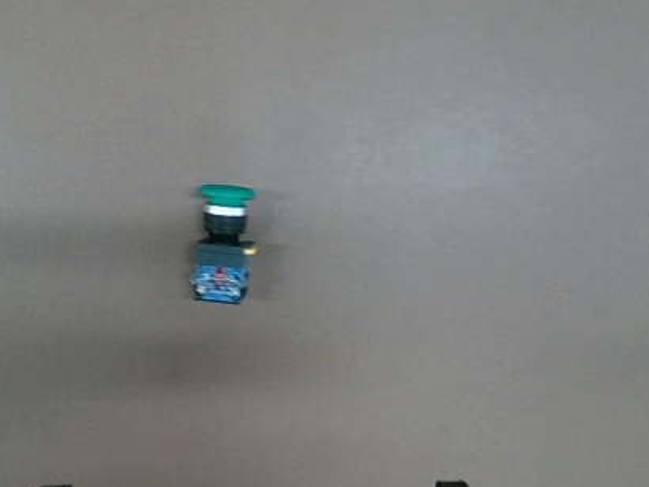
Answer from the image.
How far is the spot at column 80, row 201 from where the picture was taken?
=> 0.431 m
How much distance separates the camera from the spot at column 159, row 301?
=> 0.439 m
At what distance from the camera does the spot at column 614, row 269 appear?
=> 0.440 m
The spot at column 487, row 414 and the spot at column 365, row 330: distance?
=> 0.110 m
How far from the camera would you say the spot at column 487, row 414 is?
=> 0.450 m
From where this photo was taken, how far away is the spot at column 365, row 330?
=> 0.443 m
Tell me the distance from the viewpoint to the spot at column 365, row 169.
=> 0.432 m
